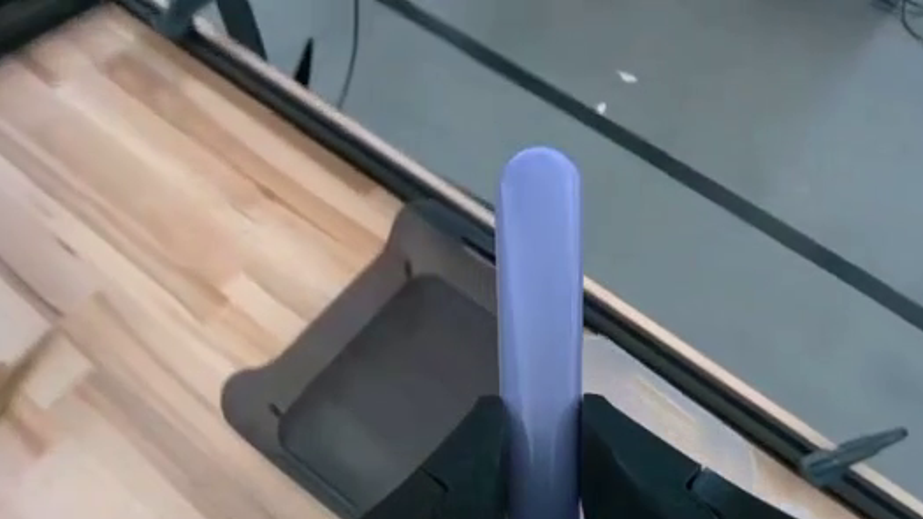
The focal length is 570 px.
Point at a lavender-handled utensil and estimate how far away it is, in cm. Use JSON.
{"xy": [538, 335], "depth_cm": 10.1}
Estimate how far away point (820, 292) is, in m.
1.520
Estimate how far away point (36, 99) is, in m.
0.505
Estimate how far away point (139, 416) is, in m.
0.394
